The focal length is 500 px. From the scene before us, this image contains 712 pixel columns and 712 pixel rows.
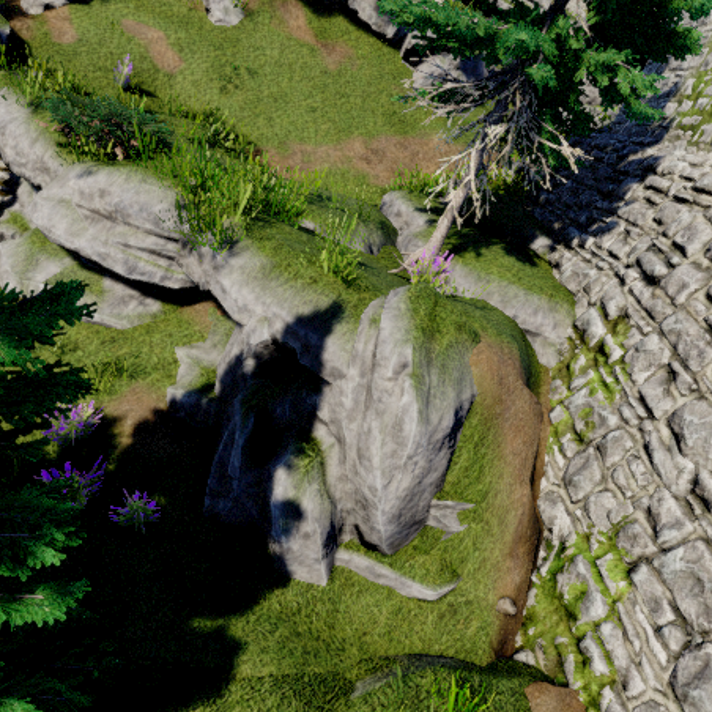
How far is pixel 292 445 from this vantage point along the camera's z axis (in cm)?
595

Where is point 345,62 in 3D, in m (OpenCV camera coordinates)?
(-0.23, -9.47, 16.65)

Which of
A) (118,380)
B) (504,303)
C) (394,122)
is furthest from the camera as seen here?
(394,122)

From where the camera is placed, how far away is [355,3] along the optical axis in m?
16.9

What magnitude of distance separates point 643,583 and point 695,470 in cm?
140

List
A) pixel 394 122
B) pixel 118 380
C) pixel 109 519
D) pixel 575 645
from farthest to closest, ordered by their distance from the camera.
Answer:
pixel 394 122, pixel 118 380, pixel 109 519, pixel 575 645

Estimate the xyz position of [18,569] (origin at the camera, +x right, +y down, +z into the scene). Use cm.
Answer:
(-188, 121, 302)

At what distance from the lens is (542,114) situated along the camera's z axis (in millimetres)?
8781

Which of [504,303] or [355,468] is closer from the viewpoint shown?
[355,468]

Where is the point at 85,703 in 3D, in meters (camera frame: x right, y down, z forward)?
(-1.97, 2.57, 3.88)

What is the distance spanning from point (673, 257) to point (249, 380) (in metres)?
6.27

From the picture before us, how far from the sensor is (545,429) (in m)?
7.71

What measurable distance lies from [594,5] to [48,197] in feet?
30.3

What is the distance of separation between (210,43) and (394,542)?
15.3 m

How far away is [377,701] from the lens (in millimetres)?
5019

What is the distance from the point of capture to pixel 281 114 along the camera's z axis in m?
15.0

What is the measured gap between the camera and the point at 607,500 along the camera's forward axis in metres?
6.10

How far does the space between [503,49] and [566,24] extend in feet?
3.57

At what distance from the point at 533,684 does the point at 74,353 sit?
751 centimetres

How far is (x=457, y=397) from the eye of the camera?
5981 mm

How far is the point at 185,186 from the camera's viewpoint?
8010mm

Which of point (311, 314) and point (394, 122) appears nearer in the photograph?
point (311, 314)

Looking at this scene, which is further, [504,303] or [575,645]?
[504,303]
